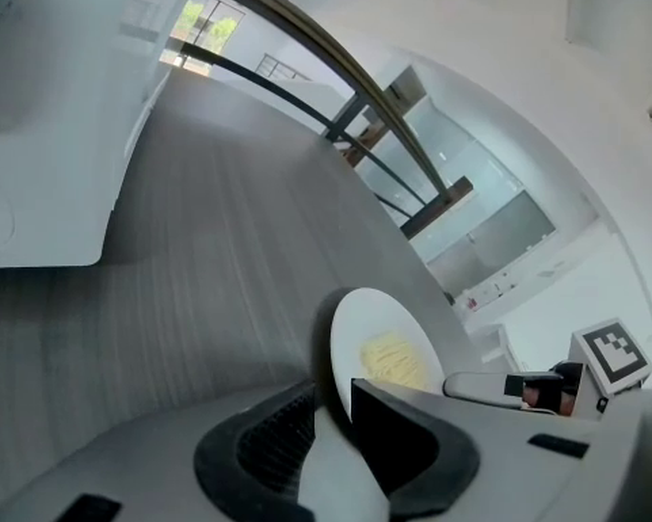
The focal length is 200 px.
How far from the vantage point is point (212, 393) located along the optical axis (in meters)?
0.08

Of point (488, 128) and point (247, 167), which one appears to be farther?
point (488, 128)

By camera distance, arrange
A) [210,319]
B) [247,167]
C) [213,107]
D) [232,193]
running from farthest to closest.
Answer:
[213,107] > [247,167] > [232,193] > [210,319]

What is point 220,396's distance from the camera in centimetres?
8.0

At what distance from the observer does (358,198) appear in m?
0.44

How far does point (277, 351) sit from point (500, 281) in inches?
141.74

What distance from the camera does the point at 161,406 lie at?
62mm

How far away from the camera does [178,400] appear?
2.68 inches

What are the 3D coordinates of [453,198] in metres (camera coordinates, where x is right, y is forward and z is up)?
(1.374, 1.987, 0.706)

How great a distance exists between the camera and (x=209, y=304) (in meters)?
0.11

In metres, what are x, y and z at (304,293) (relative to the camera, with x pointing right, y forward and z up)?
(-0.017, 0.161, -0.026)

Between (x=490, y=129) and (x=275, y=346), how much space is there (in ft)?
14.25

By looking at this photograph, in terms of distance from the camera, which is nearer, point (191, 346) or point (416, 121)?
point (191, 346)

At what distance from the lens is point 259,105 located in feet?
1.52

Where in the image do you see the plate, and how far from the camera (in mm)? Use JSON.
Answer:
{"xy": [380, 342], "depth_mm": 165}

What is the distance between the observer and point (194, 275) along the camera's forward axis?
111 millimetres

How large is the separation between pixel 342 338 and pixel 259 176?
199mm

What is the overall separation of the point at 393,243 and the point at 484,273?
383.0 cm
